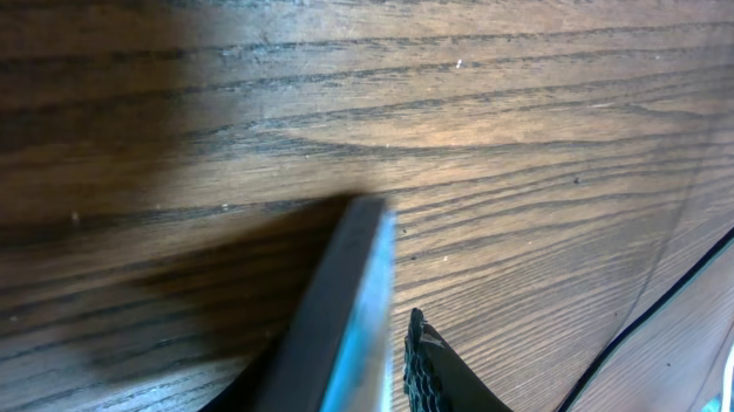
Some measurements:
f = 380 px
Work out which of the surface at 706,169 and the surface at 184,196 is closer to the camera. Answer: The surface at 184,196 is nearer.
Which has the larger distance to the camera, the surface at 189,210 or the surface at 507,347? Answer: The surface at 507,347 is the farther one.
Could you estimate how far the surface at 522,258 is from the camera? Answer: I'd estimate 14cm.
The surface at 522,258 is how far from the surface at 189,210? Answer: Straight line: 11cm.
Give me the range from the camera to the surface at 169,320. Answer: About 8cm from the camera.
Depth reading at the surface at 123,220? Answer: Somewhere near 7cm.
